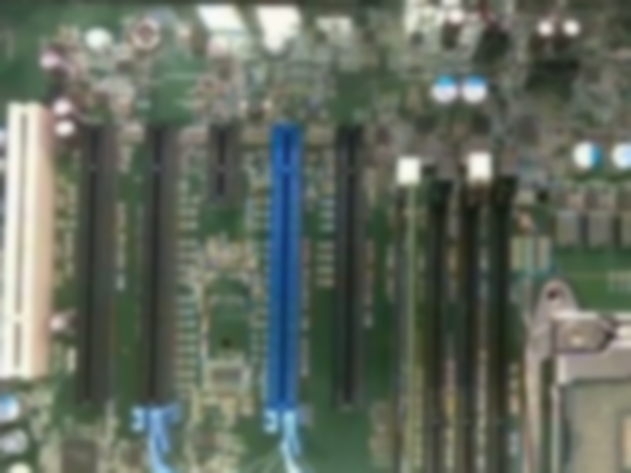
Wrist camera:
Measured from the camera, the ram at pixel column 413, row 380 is 238mm away.
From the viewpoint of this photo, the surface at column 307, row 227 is 247mm away.
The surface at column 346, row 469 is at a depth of 239mm.
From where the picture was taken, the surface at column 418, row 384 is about 238mm away.
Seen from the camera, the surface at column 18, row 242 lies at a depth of 240mm.
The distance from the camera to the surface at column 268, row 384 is 235mm.
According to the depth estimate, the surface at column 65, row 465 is 245mm from the camera.
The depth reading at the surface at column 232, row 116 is 252mm.
